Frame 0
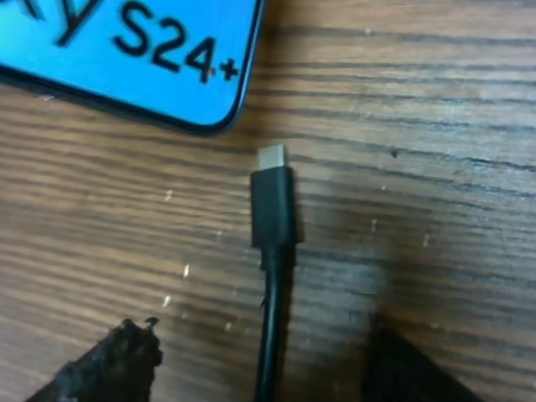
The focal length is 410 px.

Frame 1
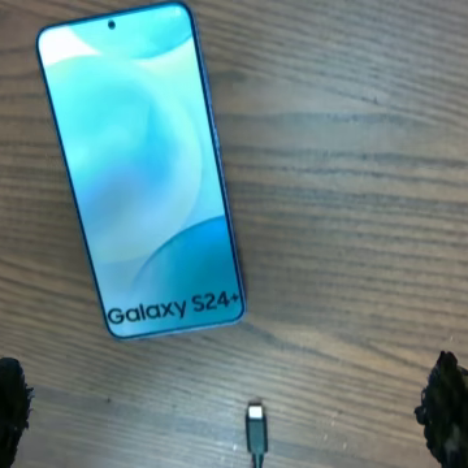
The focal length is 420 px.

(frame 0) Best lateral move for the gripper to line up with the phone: left.
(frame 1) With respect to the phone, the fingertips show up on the right side of the frame.
